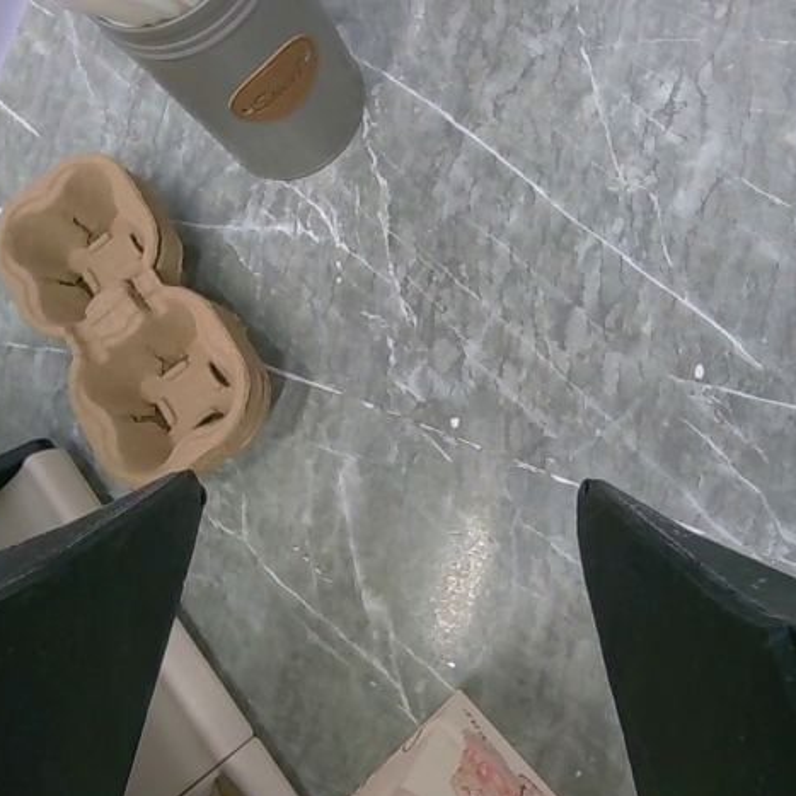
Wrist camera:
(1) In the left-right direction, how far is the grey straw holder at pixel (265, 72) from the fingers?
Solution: left 7.6 cm
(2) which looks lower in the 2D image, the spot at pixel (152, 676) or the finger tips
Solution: the spot at pixel (152, 676)
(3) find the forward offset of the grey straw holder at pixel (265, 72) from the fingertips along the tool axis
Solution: 27.9 cm
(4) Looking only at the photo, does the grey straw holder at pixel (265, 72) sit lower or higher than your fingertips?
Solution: higher
